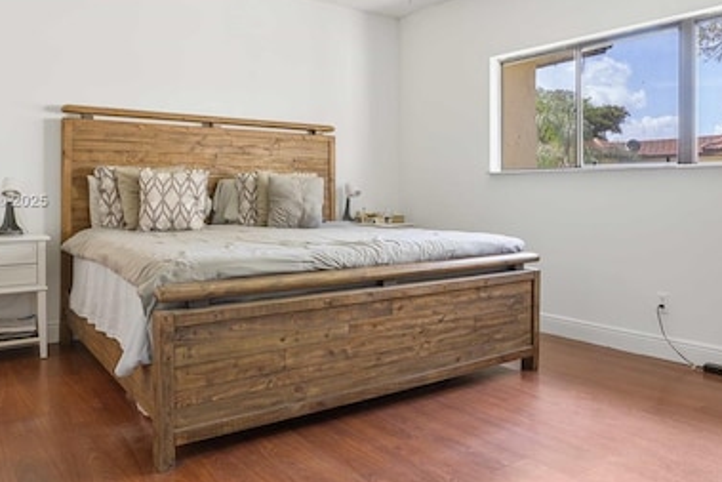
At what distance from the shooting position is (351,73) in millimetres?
5304

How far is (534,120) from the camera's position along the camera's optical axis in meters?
4.40

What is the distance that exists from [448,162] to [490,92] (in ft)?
2.36

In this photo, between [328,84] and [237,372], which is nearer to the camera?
[237,372]

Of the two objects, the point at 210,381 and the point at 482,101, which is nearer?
the point at 210,381

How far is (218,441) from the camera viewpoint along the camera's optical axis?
2.53m

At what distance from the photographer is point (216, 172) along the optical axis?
15.0 feet

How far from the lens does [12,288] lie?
3714mm

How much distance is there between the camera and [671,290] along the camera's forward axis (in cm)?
346

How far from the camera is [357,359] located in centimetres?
270

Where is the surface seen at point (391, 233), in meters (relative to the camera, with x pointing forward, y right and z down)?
(3.45, 0.18, -0.05)

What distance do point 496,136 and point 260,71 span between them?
1.94m

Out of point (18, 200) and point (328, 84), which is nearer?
point (18, 200)

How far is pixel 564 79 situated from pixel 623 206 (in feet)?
3.53

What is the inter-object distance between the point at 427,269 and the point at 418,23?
3208 millimetres

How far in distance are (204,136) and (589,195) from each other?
109 inches

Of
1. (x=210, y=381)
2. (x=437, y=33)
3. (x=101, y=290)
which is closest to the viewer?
(x=210, y=381)

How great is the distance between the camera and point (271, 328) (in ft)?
8.06

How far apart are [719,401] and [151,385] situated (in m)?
2.51

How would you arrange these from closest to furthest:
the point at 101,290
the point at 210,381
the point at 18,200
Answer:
the point at 210,381, the point at 101,290, the point at 18,200

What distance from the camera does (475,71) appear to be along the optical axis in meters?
4.69

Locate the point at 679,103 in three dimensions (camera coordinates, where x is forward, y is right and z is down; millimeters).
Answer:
(3470, 1932, -832)

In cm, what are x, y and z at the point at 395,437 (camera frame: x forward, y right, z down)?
(250, 15, 79)
